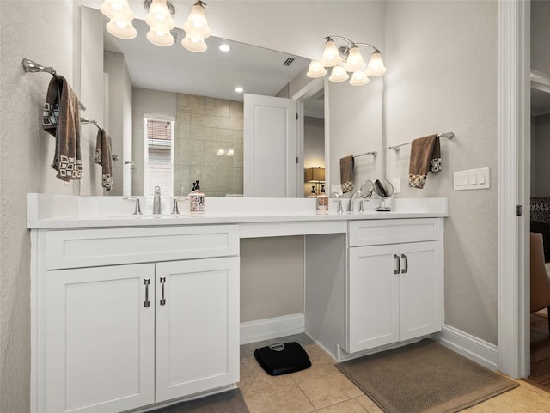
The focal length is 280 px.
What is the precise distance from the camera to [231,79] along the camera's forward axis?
1.84 m

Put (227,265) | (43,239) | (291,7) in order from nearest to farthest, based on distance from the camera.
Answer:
(43,239) → (227,265) → (291,7)

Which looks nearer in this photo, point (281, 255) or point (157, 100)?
point (157, 100)

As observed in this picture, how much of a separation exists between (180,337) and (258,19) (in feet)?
6.46

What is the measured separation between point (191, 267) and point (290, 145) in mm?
1140

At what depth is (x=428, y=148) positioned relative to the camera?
1879 mm

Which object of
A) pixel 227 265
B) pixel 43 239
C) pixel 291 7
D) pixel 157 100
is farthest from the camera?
pixel 291 7

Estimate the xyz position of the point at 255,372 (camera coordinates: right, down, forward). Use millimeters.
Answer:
(-109, 931, 1588)

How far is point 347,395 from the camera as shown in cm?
139

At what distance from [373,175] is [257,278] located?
4.07 feet

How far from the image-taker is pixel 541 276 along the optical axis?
1779 mm

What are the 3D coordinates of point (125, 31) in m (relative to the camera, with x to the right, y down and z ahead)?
(-0.81, -0.96, 1.55)

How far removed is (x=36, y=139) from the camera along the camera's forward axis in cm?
108

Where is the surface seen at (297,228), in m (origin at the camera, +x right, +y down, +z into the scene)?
(0.12, 0.12, 1.50)

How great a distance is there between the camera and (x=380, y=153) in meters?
2.32

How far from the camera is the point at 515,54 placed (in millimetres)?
1487

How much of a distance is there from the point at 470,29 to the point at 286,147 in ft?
4.33

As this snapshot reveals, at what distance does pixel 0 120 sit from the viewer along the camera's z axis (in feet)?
2.68

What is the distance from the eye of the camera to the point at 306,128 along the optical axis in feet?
6.70

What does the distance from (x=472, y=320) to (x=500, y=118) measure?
1.19 metres

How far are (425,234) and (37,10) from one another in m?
2.20

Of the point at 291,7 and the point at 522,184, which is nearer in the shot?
the point at 522,184
